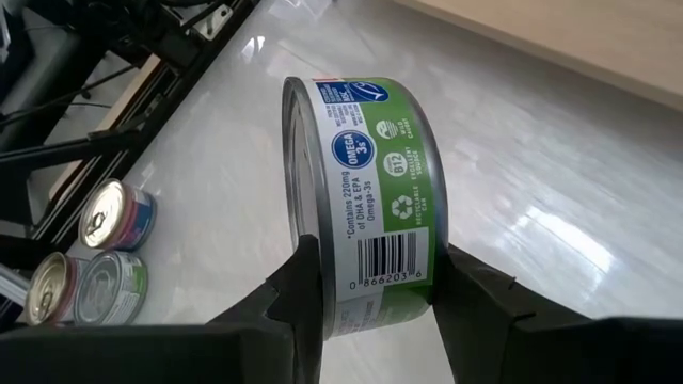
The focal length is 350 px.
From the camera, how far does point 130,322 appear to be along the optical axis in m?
0.387

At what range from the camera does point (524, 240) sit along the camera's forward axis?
227mm

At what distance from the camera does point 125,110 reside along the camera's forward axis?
53.4 centimetres

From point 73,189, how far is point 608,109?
66.1cm

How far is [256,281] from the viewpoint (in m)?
0.328

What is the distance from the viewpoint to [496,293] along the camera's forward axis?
0.227ft

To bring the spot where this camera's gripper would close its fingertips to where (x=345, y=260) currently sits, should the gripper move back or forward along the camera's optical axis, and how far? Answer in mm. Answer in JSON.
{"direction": "back", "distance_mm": 24}

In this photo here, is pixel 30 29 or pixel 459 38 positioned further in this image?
pixel 30 29

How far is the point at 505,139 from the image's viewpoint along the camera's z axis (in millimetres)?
256

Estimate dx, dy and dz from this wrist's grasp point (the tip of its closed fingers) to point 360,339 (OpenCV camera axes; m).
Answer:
(0.001, 0.093, 0.151)

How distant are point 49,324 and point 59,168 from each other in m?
0.301

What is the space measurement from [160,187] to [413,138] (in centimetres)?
44.5

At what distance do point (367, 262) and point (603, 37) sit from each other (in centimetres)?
21.3

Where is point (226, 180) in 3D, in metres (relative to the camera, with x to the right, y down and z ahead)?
(-0.136, -0.014, 0.396)

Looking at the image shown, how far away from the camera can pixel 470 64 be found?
0.292 metres

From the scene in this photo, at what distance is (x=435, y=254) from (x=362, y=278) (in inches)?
0.82

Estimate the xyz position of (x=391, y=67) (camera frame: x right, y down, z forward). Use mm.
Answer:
(45, -122, 334)

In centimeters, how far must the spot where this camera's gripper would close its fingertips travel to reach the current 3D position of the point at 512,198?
17.0

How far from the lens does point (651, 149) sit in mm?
209

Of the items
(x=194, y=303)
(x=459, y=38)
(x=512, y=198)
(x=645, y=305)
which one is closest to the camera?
(x=645, y=305)

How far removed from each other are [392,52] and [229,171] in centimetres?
22.1

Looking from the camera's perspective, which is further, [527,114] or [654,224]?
[527,114]

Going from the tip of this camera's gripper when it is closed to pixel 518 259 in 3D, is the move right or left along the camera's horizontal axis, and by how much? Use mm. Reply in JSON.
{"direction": "right", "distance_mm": 104}

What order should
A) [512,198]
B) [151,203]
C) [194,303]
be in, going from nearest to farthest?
[512,198], [194,303], [151,203]

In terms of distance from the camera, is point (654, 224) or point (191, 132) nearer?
point (654, 224)

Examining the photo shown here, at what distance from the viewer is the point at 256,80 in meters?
0.431

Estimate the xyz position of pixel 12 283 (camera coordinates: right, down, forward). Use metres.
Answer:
(-0.423, 0.115, 0.433)
